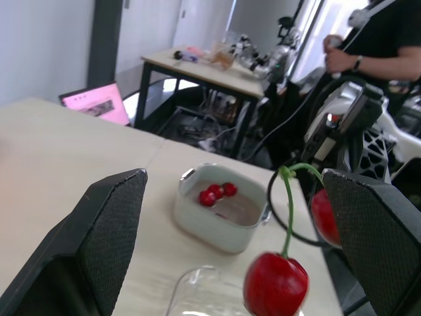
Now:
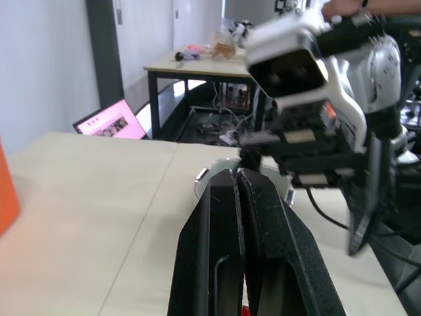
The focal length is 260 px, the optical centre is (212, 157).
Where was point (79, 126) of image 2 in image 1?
[65, 99]
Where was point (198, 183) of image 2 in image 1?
[184, 181]
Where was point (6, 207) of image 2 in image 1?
out of view
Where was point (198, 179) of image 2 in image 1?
[183, 177]
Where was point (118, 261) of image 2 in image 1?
hidden
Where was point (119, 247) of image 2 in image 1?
hidden
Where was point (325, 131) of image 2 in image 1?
moved
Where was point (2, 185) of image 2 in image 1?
out of view
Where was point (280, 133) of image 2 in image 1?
moved
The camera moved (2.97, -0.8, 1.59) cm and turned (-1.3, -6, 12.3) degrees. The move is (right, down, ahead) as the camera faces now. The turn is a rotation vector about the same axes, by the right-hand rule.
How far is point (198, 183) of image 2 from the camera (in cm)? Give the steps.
Match in image 1: (184, 181)
Lens distortion: small
With the camera's turn undone = (184, 181) rotated by (1.3, 6, -12.3) degrees = (216, 177)
Shift in x = 216 − 198 = 18 px
Pixels from centre = 216 − 212 = 4 px
Depth = (focal length × move right − pixels from centre × move ahead) / shift = (260 × 2.97 − 4 × 1.59) / 18 = (772.2 − 6.36) / 18 = 765.84 / 18 = 42.5 cm
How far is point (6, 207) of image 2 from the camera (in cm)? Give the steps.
Match in image 1: out of view, so can't triangulate
Depth ≈ 42.0 cm
